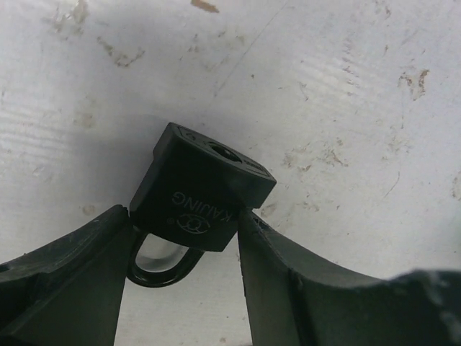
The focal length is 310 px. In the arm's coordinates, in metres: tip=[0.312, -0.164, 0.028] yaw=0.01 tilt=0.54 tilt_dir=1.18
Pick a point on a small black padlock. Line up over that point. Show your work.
Small black padlock: at (204, 183)
Spot straight below the gripper: (182, 212)
Error right in the image ≈ 0.008 m
Error up in the image ≈ 0.019 m
Image right, in the arm's axes = (cos(yaw), sin(yaw)) = (cos(0.01), sin(0.01)) = (1.000, 0.010)
Image up, in the arm's axes = (-sin(yaw), cos(yaw)) = (-0.010, 1.000)
Move = error right * image right + error up * image up = 0.008 * (1.000, 0.010) + 0.019 * (-0.010, 1.000) = (0.008, 0.019) m
Target = tip + move = (0.312, -0.164) + (0.008, 0.019) = (0.320, -0.145) m
Distance to move = sqrt(0.008^2 + 0.019^2) = 0.021 m
Lined up already (within 0.02 m)? 0.021 >= 0.02, so no
